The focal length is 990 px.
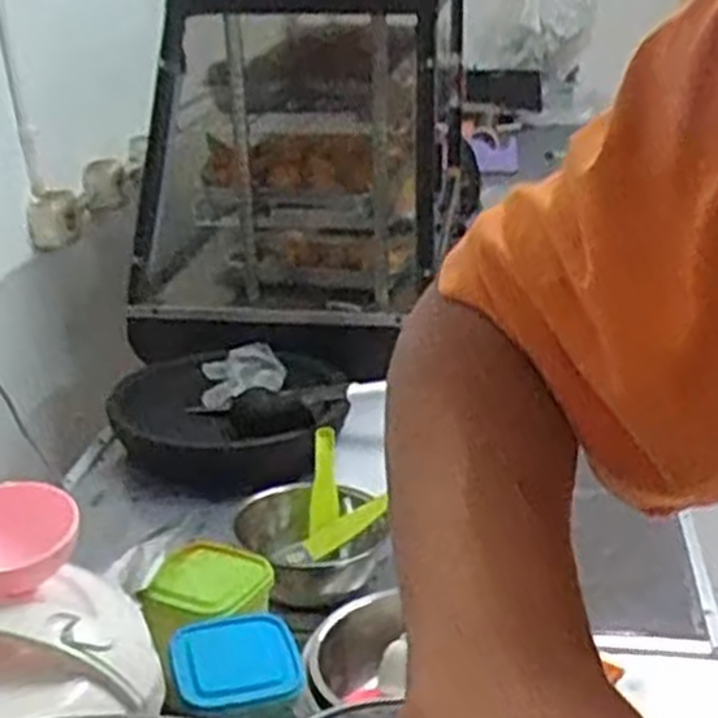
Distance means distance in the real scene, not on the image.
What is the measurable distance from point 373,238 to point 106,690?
40.07 inches

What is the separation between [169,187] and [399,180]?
13.75 inches

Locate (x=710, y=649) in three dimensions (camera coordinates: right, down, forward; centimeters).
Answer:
(35.0, 28.9, 95.4)

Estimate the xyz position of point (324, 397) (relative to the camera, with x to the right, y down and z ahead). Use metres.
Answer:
(-0.047, 0.054, 1.362)

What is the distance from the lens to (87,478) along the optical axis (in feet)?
4.27

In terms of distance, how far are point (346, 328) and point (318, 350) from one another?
56 mm

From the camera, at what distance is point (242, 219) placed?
5.186 feet

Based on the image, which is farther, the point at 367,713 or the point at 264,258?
the point at 264,258

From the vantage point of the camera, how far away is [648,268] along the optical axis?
0.32m

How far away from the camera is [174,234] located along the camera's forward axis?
151.8 cm

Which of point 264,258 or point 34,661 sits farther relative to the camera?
point 264,258

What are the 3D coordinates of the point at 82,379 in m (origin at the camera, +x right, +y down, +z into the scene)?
(-0.467, 0.036, 1.693)

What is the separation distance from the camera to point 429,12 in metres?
1.22

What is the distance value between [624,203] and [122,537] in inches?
39.04

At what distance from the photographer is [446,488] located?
0.36m

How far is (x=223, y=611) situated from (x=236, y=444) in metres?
0.47

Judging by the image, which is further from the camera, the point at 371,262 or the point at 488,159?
the point at 488,159

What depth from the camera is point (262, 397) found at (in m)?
1.40

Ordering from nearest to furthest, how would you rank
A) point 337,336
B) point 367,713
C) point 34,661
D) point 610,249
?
point 610,249, point 34,661, point 367,713, point 337,336

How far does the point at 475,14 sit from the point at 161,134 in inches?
65.06

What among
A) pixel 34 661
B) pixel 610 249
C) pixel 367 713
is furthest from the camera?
pixel 367 713

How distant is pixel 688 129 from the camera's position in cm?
30.8

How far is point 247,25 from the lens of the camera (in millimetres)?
1384
